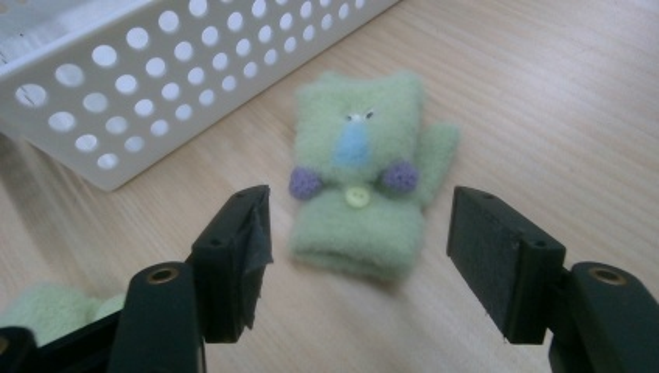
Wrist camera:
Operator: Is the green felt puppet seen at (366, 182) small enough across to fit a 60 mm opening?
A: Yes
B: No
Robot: B
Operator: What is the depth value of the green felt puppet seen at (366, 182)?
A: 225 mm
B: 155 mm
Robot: B
